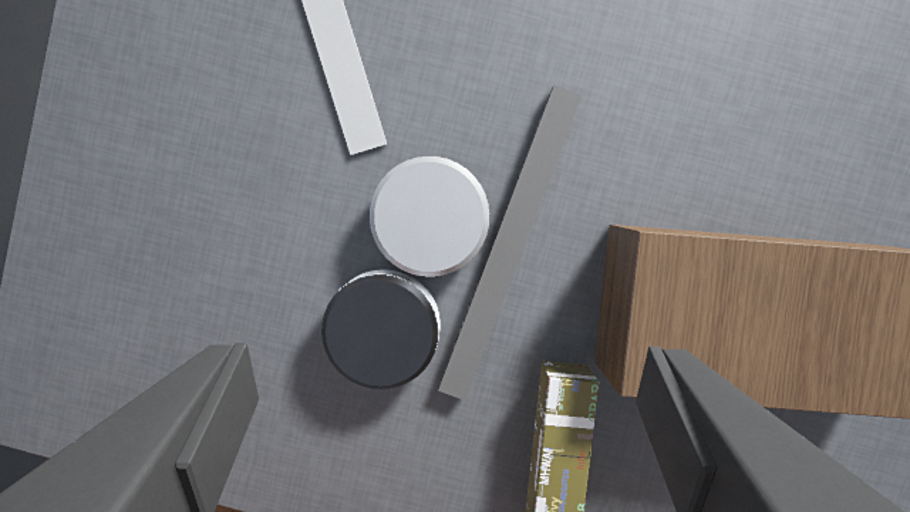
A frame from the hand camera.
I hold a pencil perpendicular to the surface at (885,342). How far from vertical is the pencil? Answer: 0°
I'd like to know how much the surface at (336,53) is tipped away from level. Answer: 0°
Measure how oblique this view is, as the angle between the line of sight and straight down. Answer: 6°
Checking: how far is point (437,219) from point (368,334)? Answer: 0.096 meters
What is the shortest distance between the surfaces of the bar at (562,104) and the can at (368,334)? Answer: 0.013 meters
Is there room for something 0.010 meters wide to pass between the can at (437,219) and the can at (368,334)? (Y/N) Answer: N
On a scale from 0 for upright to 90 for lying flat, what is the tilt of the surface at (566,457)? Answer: 90°
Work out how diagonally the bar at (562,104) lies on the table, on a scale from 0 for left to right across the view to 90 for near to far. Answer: 70°
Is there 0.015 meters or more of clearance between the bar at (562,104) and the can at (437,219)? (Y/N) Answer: N
